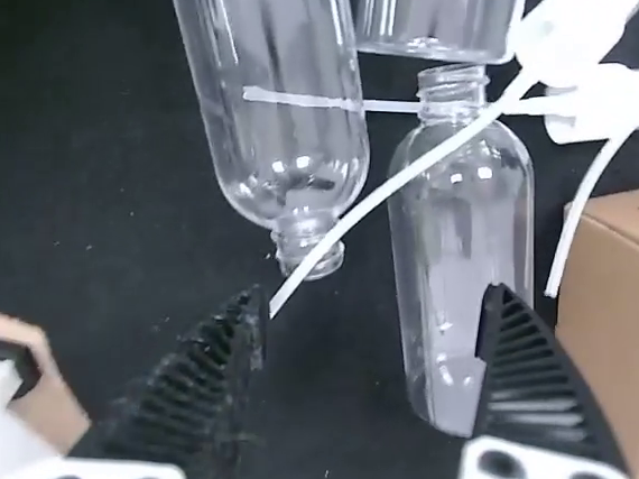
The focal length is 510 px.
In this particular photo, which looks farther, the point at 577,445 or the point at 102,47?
the point at 102,47

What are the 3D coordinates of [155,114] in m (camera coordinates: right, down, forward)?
(-0.053, -0.040, 0.165)

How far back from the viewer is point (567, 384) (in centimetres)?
9.4

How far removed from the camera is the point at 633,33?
16.7 centimetres

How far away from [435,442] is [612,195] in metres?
0.129

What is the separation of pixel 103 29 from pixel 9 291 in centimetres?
9.9

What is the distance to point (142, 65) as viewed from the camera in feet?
0.521

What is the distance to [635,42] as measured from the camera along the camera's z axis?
0.543 ft

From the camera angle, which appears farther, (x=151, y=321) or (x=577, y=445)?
(x=151, y=321)

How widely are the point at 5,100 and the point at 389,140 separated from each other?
0.125 metres

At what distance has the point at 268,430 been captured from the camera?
8.74 inches

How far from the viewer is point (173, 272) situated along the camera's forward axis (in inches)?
7.32

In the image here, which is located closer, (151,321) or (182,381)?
(182,381)

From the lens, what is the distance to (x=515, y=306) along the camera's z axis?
11.9 cm

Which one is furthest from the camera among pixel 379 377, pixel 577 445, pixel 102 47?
pixel 379 377

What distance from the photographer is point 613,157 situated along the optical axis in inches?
7.23

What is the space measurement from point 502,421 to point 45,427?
19.0cm

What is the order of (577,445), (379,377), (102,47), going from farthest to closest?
(379,377)
(102,47)
(577,445)

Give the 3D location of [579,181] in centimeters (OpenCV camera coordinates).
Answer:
(9.4, -2.1, 18.7)

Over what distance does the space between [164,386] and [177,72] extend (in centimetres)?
10.6

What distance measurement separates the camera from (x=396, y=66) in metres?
0.169

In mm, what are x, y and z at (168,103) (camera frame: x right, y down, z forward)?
(-49, -44, 165)
